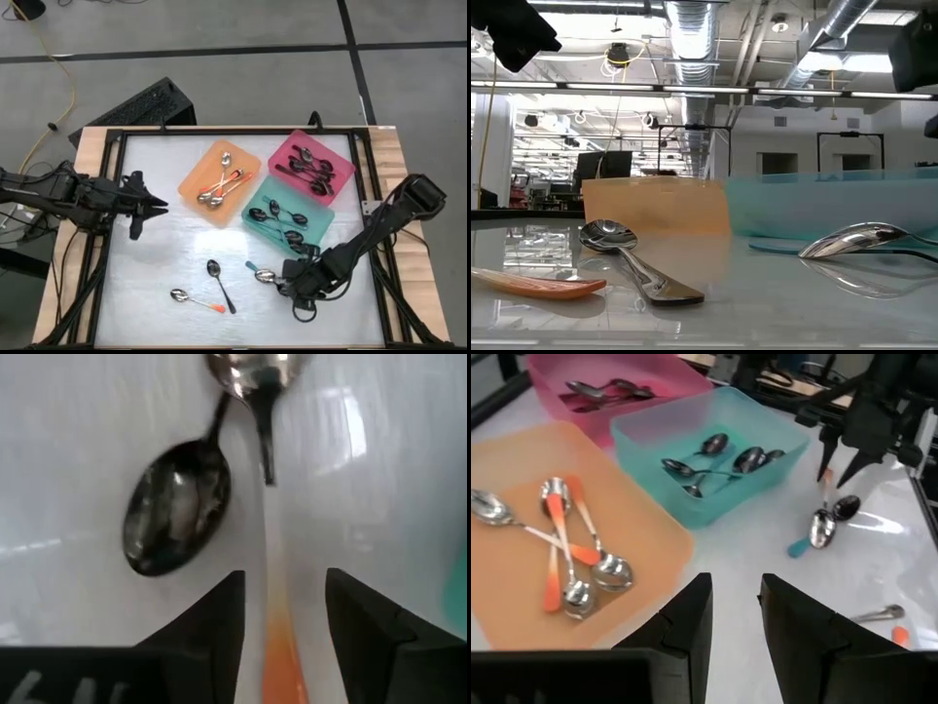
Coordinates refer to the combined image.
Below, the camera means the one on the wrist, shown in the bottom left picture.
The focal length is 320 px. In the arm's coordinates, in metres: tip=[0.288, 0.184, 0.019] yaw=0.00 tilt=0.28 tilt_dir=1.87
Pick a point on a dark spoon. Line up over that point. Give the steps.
Dark spoon: at (175, 509)
Spot straight below the gripper: (283, 572)
Offset right in the image ≈ -0.039 m
Offset up in the image ≈ 0.026 m
Image right, in the arm's axes = (cos(yaw), sin(yaw)) = (cos(0.00), sin(0.00)) = (1.000, 0.000)
Image up, in the arm's axes = (-sin(yaw), cos(yaw)) = (0.000, 1.000)
Move = offset right * image right + offset up * image up = -0.039 * (1.000, 0.000) + 0.026 * (0.000, 1.000) = (-0.039, 0.026) m
Target = tip + move = (0.288, 0.184) + (-0.039, 0.026) = (0.249, 0.210) m
Length of the move = sqrt((-0.039)^2 + 0.026^2) = 0.047 m
Lined up before moving (within 0.02 m)? 0.047 >= 0.02, so no
